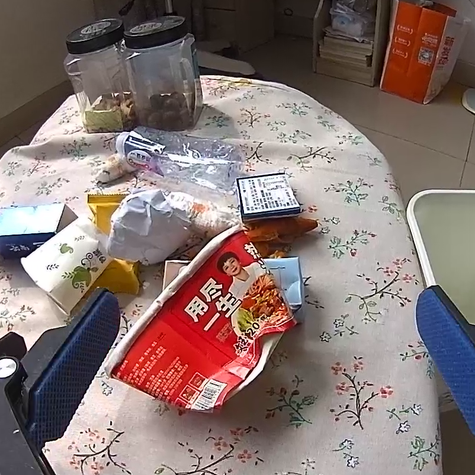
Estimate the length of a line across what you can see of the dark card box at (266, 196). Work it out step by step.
Actual size ≈ 5.8 cm
Edge pixels: (238, 200), (294, 193)
Size in the image = sqrt((294 - 238)^2 + (200 - 193)^2) = 56 px
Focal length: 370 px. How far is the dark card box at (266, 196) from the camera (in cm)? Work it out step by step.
Distance from the camera = focal length * actual size / size in the image = 370 * 5.8 / 56 = 38.3 cm
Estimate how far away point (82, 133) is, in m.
0.55
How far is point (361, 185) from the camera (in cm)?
43.5
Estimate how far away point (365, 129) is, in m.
1.04
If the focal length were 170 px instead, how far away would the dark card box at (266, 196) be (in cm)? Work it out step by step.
Distance from the camera = focal length * actual size / size in the image = 170 * 5.8 / 56 = 17.6 cm
